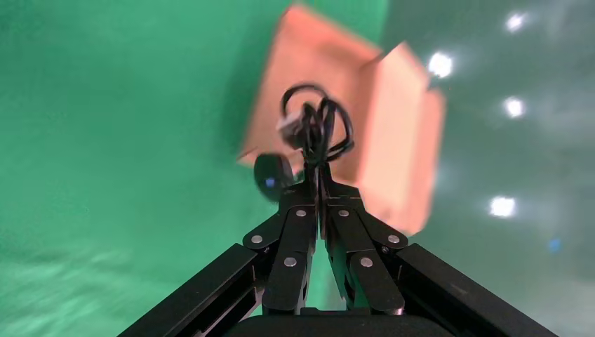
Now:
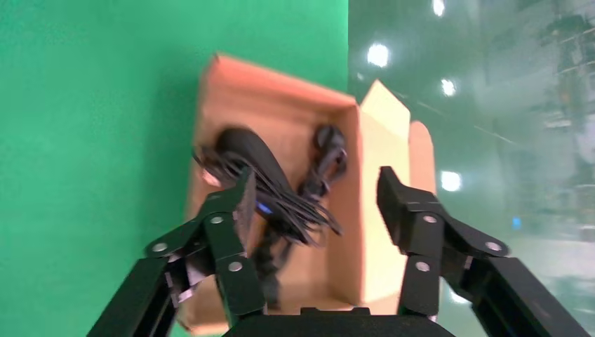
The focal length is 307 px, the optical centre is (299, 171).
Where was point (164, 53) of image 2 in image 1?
out of view
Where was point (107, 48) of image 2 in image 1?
out of view
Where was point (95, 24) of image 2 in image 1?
out of view
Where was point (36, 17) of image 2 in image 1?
out of view
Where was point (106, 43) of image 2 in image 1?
out of view
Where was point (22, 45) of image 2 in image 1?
out of view
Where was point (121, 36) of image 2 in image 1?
out of view
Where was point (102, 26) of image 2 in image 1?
out of view
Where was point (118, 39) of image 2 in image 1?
out of view
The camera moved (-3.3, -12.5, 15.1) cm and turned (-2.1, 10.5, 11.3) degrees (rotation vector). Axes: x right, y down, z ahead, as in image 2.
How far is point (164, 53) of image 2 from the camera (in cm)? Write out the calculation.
Same point in image 1: out of view, so can't triangulate
Depth ≈ 29.3 cm
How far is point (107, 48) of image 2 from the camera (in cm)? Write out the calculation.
Same point in image 1: out of view, so can't triangulate
Depth ≈ 26.5 cm
